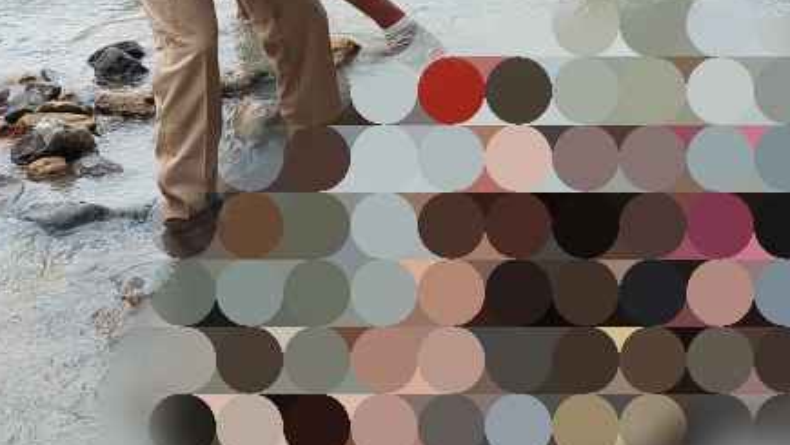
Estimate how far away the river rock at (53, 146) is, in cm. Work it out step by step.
Opposite edges: (12, 146), (96, 141)
True size ≈ 25.8 cm
Size in pixels = √((96 − 12)² + (146 − 141)²) = 84 px
Focal length ≈ 1490 px
Depth = focal length × true size / size in pixels = 1490 × 25.8 / 84 = 457.6 cm
